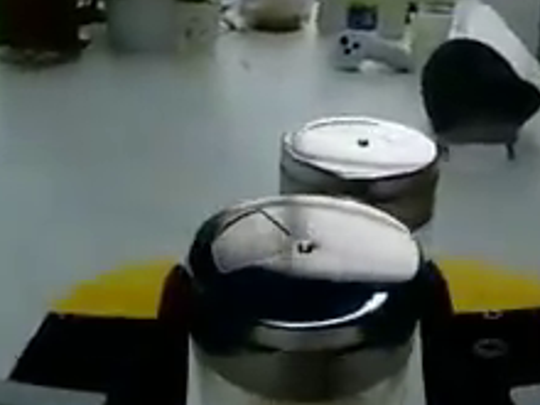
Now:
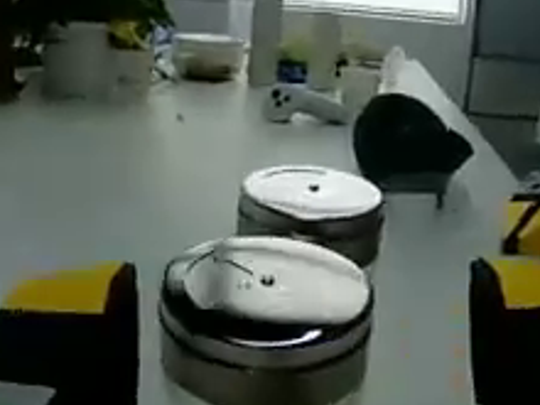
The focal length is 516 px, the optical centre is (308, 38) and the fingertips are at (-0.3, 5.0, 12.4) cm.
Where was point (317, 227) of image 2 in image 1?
[365, 186]
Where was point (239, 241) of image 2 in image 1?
[279, 202]
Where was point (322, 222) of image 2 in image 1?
[370, 181]
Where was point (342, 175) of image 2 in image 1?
[397, 128]
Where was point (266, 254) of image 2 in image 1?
[307, 216]
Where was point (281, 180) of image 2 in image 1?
[329, 133]
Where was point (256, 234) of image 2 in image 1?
[298, 194]
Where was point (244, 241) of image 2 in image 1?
[284, 202]
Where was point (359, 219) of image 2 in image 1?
[411, 177]
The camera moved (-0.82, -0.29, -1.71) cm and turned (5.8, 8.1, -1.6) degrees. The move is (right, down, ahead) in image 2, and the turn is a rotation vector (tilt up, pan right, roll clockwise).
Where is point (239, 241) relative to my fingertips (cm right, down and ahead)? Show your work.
Match in image 1: (279, 202)
Lens distortion: large, but it has little effect on this depth
Corrected for the turn = (279, 202) rotated by (-5.8, -8.1, 1.6) degrees = (196, 264)
Disparity in x = 196 − 239 = -43 px
Pixels from centre = 196 − 308 = -112 px
Depth = (focal length × move right − pixels from centre × move ahead) / disparity = (516 × (-0.82) − (-112) × (-1.71)) / (-43) = (-423.12 − 191.52) / (-43) = -614.64 / (-43) = 14.3 cm
Right of the camera ≈ -2.0 cm
Down from the camera ≈ 6.0 cm
Offset = (right, down, depth) − fingertips = (-2.0, 6.0, 14.3) − (-0.3, 5.0, 12.4) = (-1.7, 1.0, 1.9) cm
Between the fingers? no
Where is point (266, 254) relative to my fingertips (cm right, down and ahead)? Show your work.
Match in image 1: (307, 216)
Lens distortion: large, but it has little effect on this depth
Corrected for the turn = (307, 216) rotated by (-5.8, -8.1, 1.6) degrees = (226, 278)
Disparity in x = 226 − 266 = -40 px
Pixels from centre = 226 − 308 = -82 px
Depth = (focal length × move right − pixels from centre × move ahead) / disparity = (516 × (-0.82) − (-82) × (-1.71)) / (-40) = (-423.12 − 140.22) / (-40) = -563.34 / (-40) = 14.1 cm
Right of the camera ≈ -1.2 cm
Down from the camera ≈ 6.3 cm
Offset = (right, down, depth) − fingertips = (-1.2, 6.3, 14.1) − (-0.3, 5.0, 12.4) = (-0.9, 1.3, 1.7) cm
Between the fingers? no
